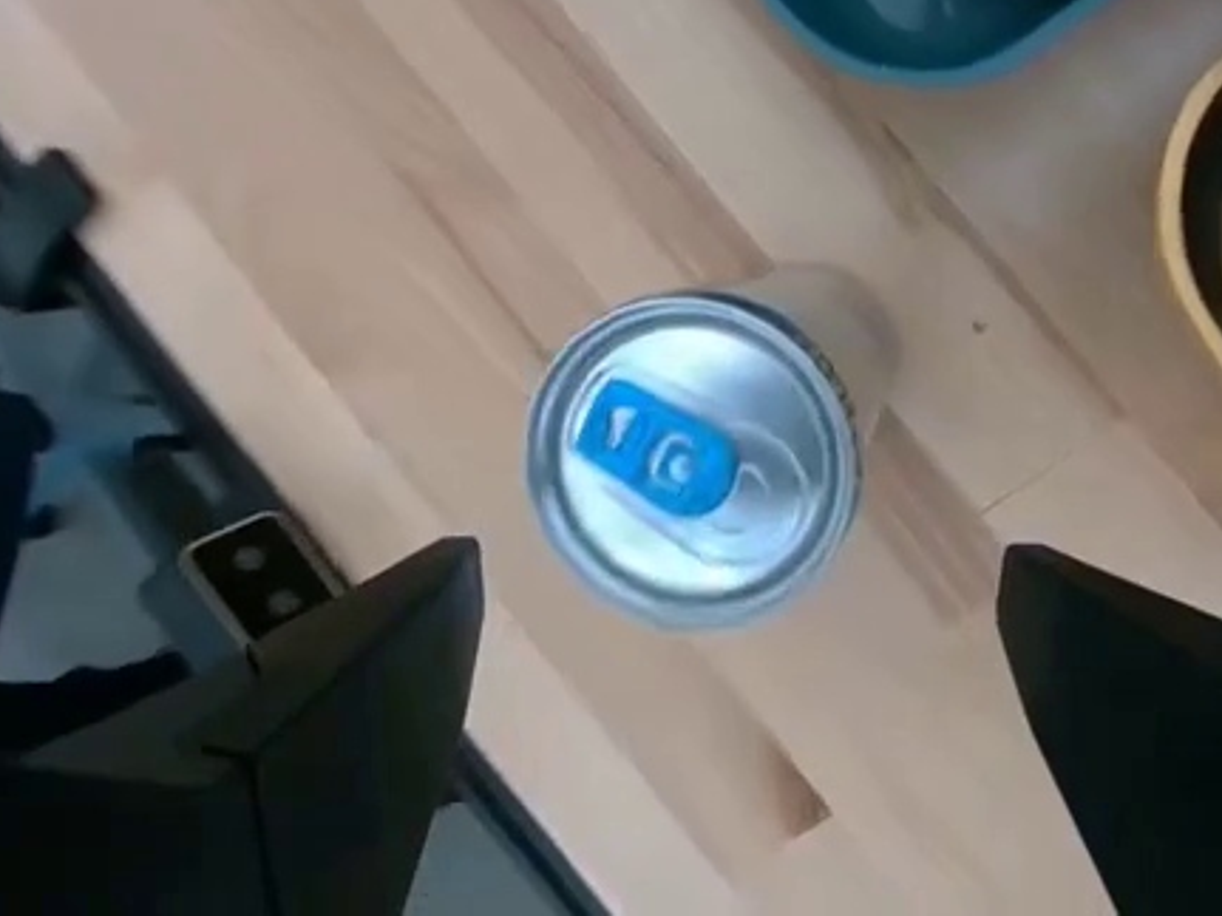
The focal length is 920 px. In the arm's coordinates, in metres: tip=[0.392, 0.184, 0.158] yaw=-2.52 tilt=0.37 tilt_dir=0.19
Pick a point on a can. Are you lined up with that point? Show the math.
Can: at (715, 389)
Where the gripper would land: (793, 496)
Error right in the picture ~ -0.011 m
Error up in the picture ~ 0.015 m
Picture right, in the arm's axes = (cos(yaw), sin(yaw)) = (cos(-2.52), sin(-2.52)) = (-0.813, -0.582)
Picture up, in the arm's axes = (-sin(yaw), cos(yaw)) = (0.582, -0.813)
Move = error right * picture right + error up * picture up = -0.011 * (-0.813, -0.582) + 0.015 * (0.582, -0.813) = (0.018, -0.006) m
Target = tip + move = (0.392, 0.184) + (0.018, -0.006) = (0.410, 0.178) m
Distance to move = sqrt(0.018**2 + (-0.006)**2) = 0.019 m
Lined up (within 0.02 m)? 0.019 < 0.02, so yes
